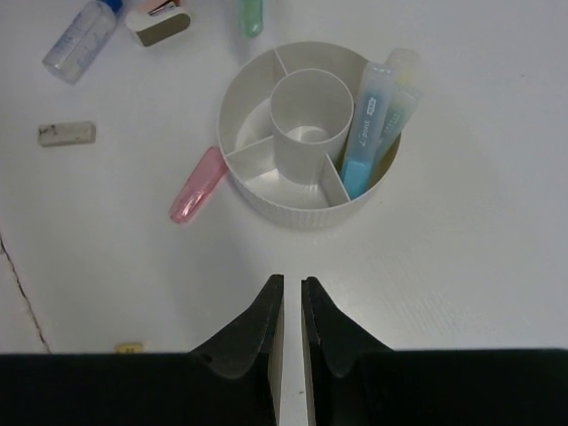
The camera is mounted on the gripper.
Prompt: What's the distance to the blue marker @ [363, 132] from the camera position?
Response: 29.9 centimetres

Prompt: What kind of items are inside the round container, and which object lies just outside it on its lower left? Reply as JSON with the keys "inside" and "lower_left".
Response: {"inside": "translucent tube-shaped items, one of them blue", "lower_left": "a pink elongated object"}

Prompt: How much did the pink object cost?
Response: The photo can't show its price.

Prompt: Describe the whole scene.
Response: A white surface is seen from above, with a round, divided container and several small, colorful items scattered around it. Dark gripper fingers reach in from the bottom of the view.

